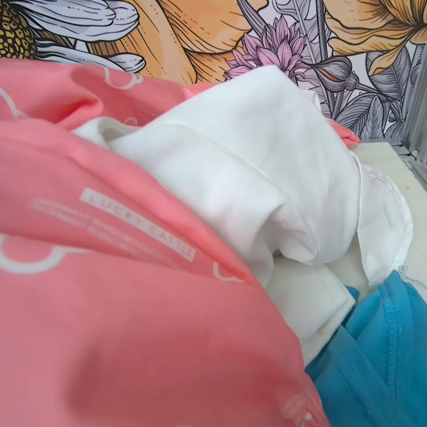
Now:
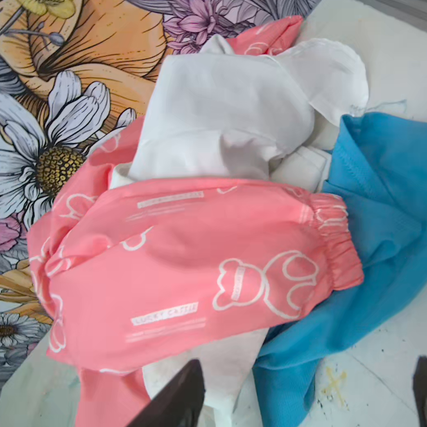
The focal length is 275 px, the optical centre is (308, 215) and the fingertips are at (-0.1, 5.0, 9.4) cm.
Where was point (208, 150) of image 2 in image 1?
[252, 204]
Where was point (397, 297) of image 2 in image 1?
out of view
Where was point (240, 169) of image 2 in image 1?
[260, 250]
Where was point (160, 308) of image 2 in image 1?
out of view
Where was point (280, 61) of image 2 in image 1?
[362, 171]
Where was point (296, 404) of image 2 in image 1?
out of view
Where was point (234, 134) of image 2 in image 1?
[292, 213]
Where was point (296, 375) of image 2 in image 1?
out of view
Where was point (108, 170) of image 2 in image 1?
[85, 103]
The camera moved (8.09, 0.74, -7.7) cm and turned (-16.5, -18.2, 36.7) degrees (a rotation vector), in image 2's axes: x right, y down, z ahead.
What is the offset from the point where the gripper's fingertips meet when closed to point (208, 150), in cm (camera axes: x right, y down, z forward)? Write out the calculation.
Same point in image 1: (252, 204)
Lens distortion: small
With the camera's turn undone = (252, 204) rotated by (16.5, 18.2, -36.7) degrees = (314, 137)
Disparity in x = 314 - 208 = 106 px
Pixels from centre = 314 - 308 = 6 px
Depth = (focal length * move right - pixels from centre * move ahead) / disparity = (275 * 8.09 - 6 * (-7.7)) / 106 = (2224.75 - (-46.2)) / 106 = 2270.95 / 106 = 21.4 cm
Right of the camera: about -7.8 cm
Down from the camera: about -4.8 cm
Offset = (right, down, depth) - fingertips = (-7.8, -4.8, 21.4) - (-0.1, 5.0, 9.4) = (-7.7, -9.8, 12.0) cm
Between the fingers? no
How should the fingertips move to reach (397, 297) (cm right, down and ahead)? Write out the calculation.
Same point in image 1: out of view, so can't triangulate
Depth by eye: about 19.2 cm
Right of the camera: about 6.2 cm
Down from the camera: about 5.3 cm
Offset = (right, down, depth) - fingertips = (6.2, 5.3, 19.2) - (-0.1, 5.0, 9.4) = (6.3, 0.3, 9.8) cm
Between the fingers? no
